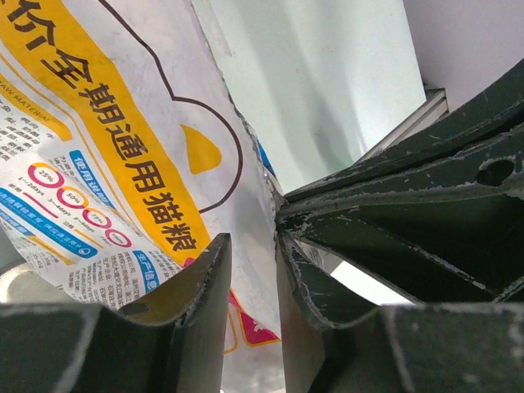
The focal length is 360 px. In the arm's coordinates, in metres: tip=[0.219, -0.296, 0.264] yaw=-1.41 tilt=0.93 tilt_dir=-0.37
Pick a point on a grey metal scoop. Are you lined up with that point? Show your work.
Grey metal scoop: at (16, 285)
Where the gripper would land if lowered straight down: (244, 237)
Offset right in the image ≈ -0.086 m
Offset up in the image ≈ -0.081 m
Image right, in the arm's axes = (cos(yaw), sin(yaw)) = (cos(-1.41), sin(-1.41)) = (0.160, -0.987)
Image up, in the arm's axes = (-sin(yaw), cos(yaw)) = (0.987, 0.160)
Move = offset right × image right + offset up × image up = -0.086 × (0.160, -0.987) + (-0.081) × (0.987, 0.160) = (-0.094, 0.072) m
Goal = tip + move = (0.219, -0.296) + (-0.094, 0.072) = (0.125, -0.224) m
Length of the move = √((-0.094)² + 0.072²) = 0.118 m
Lined up (within 0.02 m)? 0.118 ≥ 0.02, so no
